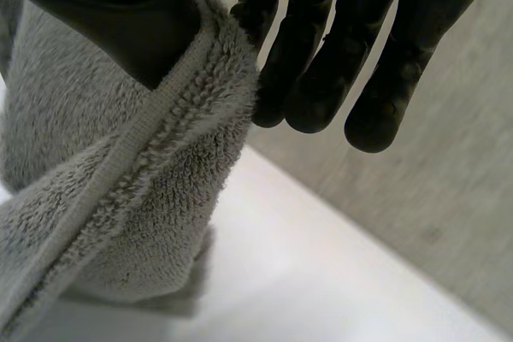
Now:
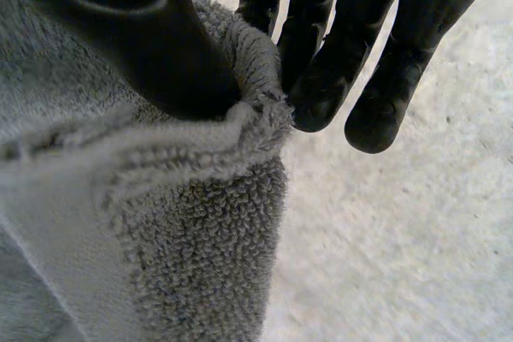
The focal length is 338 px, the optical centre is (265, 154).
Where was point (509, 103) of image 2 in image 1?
out of view
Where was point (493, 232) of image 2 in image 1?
out of view
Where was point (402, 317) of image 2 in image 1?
out of view
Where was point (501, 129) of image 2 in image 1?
out of view
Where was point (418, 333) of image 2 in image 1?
out of view
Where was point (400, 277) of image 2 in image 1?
out of view
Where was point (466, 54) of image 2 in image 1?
out of view
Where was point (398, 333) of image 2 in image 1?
out of view
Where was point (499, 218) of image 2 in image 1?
out of view
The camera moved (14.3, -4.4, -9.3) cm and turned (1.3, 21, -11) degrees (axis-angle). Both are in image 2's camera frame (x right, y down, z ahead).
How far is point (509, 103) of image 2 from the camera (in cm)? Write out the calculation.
In image 1: out of view, so can't triangulate
Depth ~ 58.2 cm
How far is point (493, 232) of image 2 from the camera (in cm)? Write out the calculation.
In image 1: out of view, so can't triangulate
Depth ~ 58.3 cm
